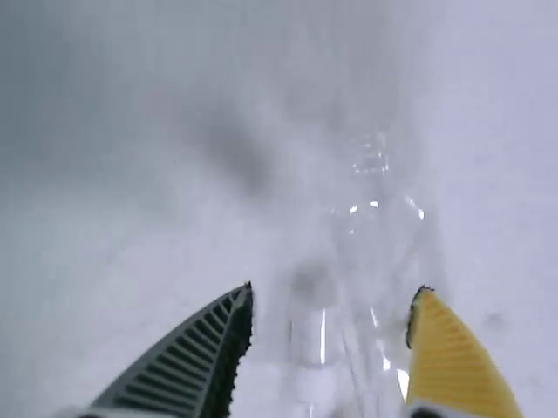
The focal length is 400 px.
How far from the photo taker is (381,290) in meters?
0.166

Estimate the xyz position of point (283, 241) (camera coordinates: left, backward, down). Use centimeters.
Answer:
(-0.5, -15.4, 1.4)

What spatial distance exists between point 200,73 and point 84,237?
73 millimetres

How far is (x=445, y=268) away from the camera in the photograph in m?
0.165

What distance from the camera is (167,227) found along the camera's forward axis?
14.7cm

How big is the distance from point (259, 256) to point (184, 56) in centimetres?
7.7

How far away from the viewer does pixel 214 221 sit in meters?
0.148

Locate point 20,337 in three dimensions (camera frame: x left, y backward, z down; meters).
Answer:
(0.101, -0.160, 0.054)

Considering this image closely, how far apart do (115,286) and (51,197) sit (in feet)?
0.134

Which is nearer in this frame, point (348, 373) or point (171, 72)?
point (171, 72)

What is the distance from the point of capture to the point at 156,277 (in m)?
0.154

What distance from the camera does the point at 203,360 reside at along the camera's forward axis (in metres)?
0.090

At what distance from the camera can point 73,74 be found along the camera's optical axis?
12.6 centimetres

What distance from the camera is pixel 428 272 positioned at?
165mm

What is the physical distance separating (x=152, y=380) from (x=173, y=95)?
0.288 ft

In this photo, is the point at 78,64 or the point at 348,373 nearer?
the point at 78,64

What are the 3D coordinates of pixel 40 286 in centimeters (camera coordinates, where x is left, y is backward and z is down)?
(8.8, -15.2, 3.1)

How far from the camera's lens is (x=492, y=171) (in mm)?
151

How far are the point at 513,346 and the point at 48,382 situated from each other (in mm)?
209
